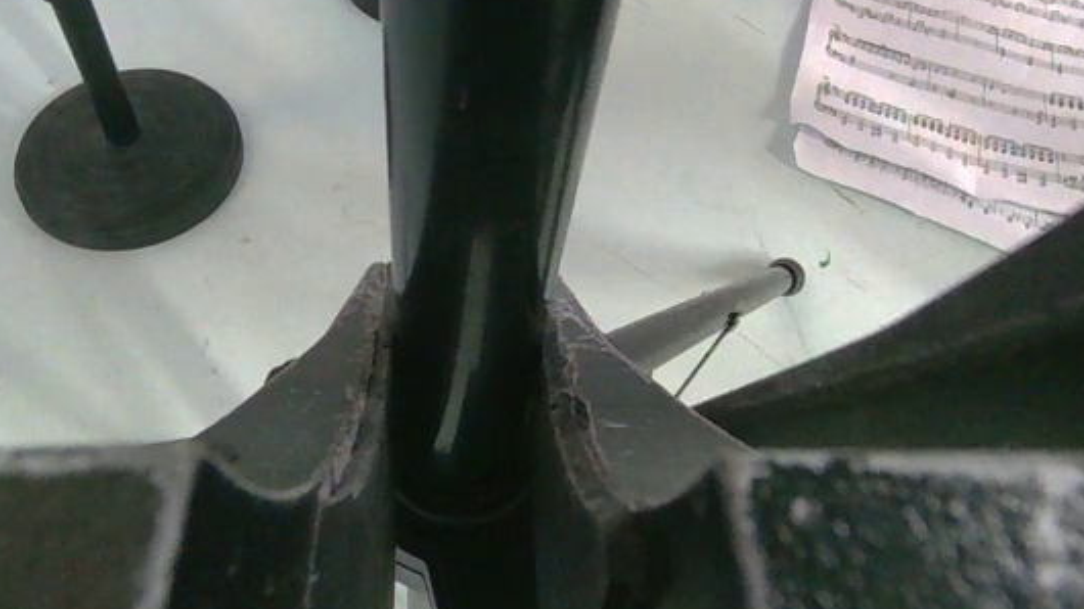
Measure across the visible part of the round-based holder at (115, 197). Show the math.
Actual size ≈ 11.2 cm
Edge pixels: (18, 195), (239, 127)
Apparent size = sqrt((239 - 18)^2 + (195 - 127)^2) = 231 px
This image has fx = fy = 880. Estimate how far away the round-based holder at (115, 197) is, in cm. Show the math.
Depth = focal length * actual size / apparent size = 880 * 11.2 / 231 = 42.7 cm
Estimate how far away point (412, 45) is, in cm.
7.2
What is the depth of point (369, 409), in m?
0.088
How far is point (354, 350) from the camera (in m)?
0.104
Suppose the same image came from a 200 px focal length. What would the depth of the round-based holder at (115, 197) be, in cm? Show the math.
Depth = focal length * actual size / apparent size = 200 * 11.2 / 231 = 9.7 cm
